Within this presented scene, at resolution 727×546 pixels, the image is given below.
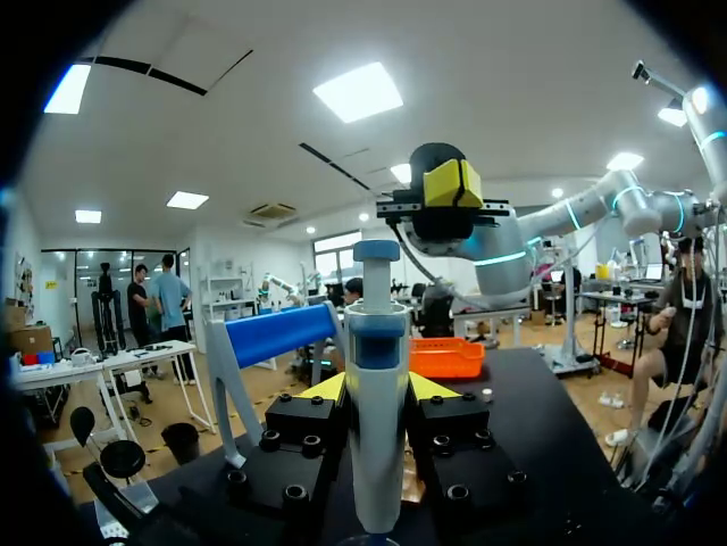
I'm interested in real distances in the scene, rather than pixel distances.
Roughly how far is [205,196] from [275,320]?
144.60 inches

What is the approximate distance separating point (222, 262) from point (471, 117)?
479.6 cm

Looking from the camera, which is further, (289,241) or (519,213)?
(289,241)

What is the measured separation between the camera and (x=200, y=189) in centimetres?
256.4

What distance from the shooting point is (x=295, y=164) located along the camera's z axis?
2645mm

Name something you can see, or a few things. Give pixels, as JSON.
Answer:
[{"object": "pipette", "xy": [378, 341]}]

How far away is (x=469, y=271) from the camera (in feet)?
16.784

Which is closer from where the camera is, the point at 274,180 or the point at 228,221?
the point at 274,180

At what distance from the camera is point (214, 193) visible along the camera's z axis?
111.84 inches

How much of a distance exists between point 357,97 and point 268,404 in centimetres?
287.7

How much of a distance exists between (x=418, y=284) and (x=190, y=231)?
4.697 meters

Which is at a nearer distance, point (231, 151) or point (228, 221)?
point (231, 151)

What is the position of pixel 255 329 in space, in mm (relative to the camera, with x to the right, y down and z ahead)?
(-180, 66, 325)

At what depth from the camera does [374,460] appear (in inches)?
3.43

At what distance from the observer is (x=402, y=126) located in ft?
7.050

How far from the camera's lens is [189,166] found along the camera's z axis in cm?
196.3

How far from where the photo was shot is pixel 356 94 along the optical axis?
1.504 m

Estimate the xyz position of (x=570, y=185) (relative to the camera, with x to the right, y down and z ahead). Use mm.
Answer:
(3725, -1887, 3189)
